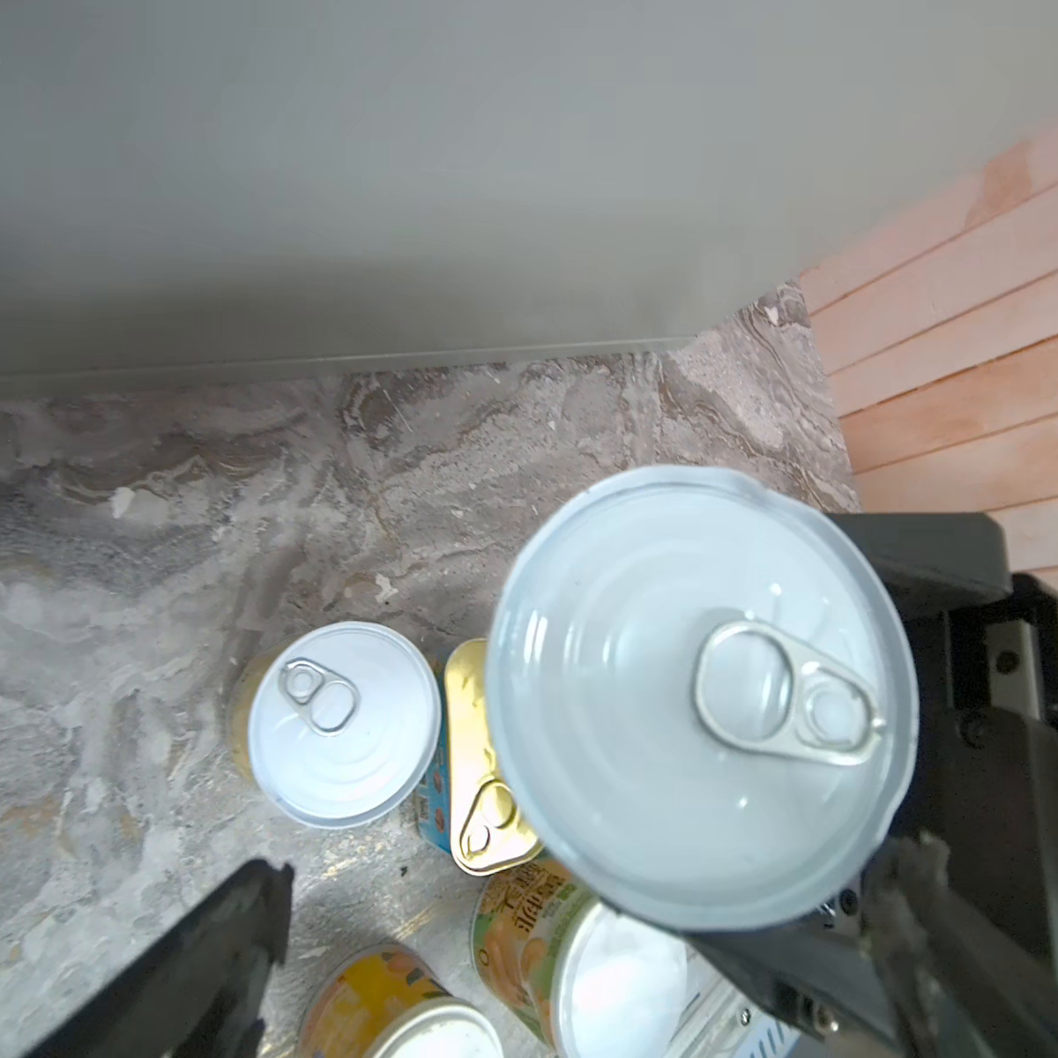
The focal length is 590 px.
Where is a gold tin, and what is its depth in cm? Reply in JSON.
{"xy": [491, 839], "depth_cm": 27.8}
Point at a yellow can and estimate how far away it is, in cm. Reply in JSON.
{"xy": [385, 1011], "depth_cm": 23.6}
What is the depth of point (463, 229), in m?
0.223
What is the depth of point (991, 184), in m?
0.555
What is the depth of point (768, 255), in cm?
34.4
